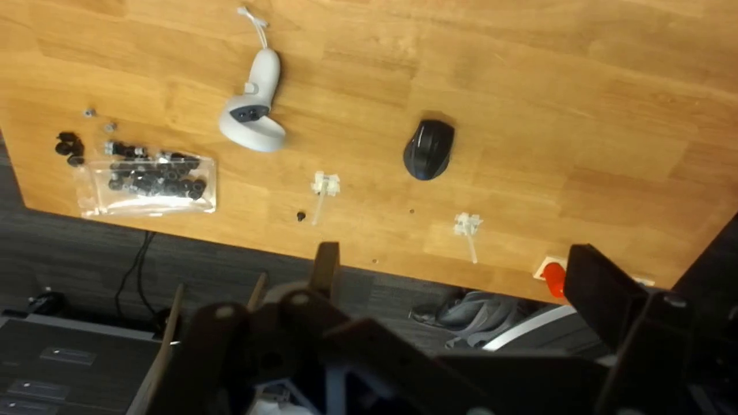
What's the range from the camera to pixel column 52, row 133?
68.9 centimeters
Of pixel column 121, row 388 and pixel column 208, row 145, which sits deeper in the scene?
Pixel column 121, row 388
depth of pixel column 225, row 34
58.4 centimeters
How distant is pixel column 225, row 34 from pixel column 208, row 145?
18.2 centimeters
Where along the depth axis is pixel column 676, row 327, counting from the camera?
9.7 centimeters
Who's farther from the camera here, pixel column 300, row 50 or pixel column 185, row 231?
Pixel column 185, row 231
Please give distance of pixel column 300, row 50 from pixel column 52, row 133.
44.2 centimeters
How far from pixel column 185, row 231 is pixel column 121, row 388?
132.3 centimeters
